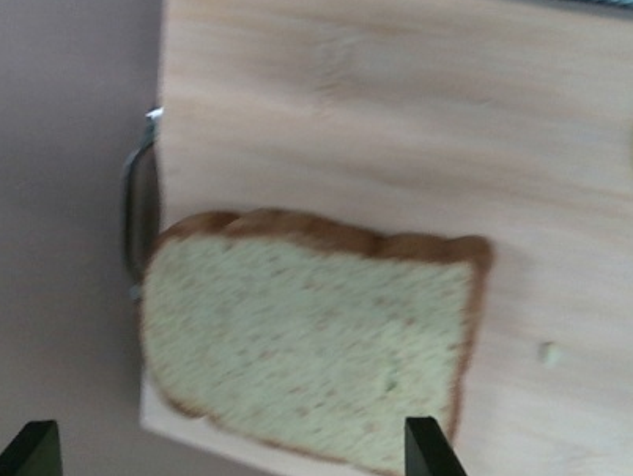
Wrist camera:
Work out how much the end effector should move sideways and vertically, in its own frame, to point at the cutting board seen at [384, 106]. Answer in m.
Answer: 0.052 m right / 0.089 m up
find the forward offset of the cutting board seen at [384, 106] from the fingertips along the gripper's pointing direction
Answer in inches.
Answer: approximately 2.8 in
